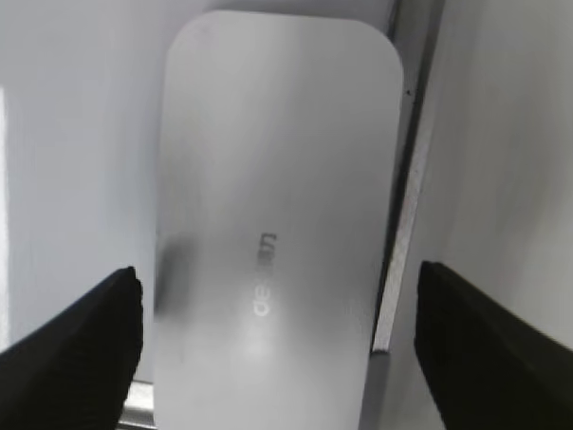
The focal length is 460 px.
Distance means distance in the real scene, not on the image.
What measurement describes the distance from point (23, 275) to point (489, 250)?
0.177m

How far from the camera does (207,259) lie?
0.459ft

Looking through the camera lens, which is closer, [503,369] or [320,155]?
[503,369]

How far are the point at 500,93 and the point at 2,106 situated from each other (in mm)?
178

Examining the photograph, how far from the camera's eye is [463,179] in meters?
0.167

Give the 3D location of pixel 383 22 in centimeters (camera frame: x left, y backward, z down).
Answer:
(-3.1, -14.9, -6.2)

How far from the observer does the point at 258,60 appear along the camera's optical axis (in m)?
0.128

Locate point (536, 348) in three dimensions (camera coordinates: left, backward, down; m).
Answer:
(-0.043, -0.082, 0.023)

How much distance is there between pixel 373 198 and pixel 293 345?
2.01 inches

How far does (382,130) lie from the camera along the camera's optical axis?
130mm

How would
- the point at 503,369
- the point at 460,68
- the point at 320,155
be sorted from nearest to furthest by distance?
the point at 503,369
the point at 320,155
the point at 460,68

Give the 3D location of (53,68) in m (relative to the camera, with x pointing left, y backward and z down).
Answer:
(0.084, -0.166, -0.052)

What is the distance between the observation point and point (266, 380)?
0.480 feet

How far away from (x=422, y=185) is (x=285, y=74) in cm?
7.0

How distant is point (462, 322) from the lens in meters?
0.096

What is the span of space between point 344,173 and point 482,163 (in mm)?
62

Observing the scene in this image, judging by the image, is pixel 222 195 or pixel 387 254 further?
pixel 387 254

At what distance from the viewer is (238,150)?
0.436 feet

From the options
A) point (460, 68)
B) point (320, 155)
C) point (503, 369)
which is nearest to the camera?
point (503, 369)

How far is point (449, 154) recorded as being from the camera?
0.166 meters

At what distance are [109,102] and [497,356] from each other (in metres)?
0.146

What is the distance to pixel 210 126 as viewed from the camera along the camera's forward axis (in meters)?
0.132

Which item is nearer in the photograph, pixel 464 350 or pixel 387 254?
pixel 464 350
